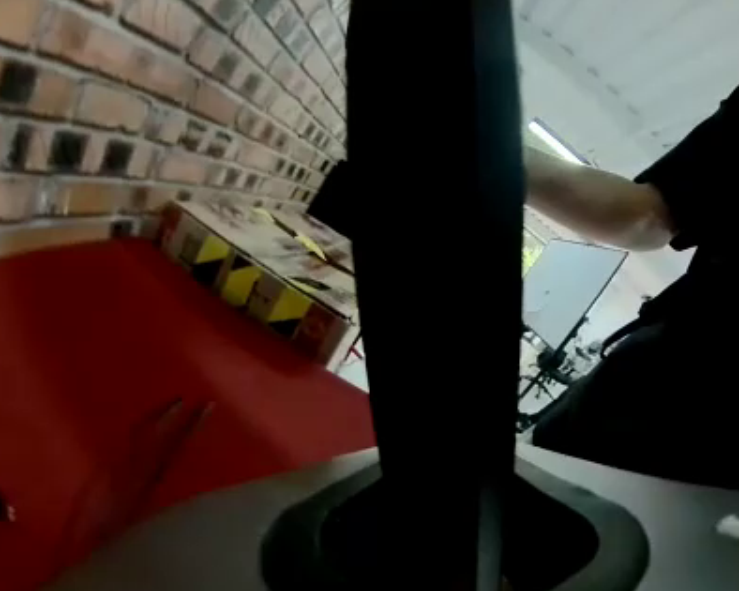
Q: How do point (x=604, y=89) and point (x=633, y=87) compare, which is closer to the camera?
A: Point (x=633, y=87).
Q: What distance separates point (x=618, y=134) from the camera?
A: 6.1 ft.
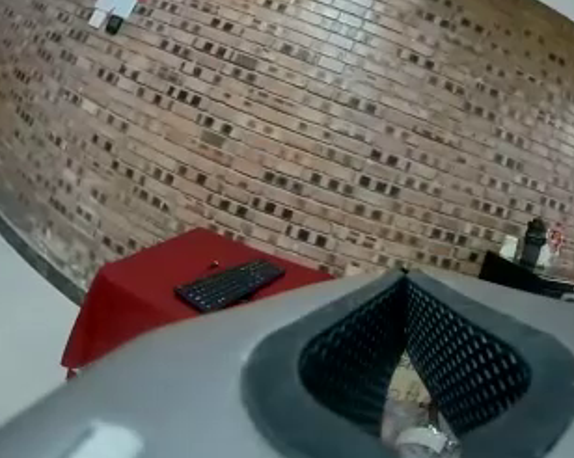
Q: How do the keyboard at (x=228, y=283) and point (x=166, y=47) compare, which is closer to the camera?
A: The keyboard at (x=228, y=283).
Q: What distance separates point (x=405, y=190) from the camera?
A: 3.7 ft.
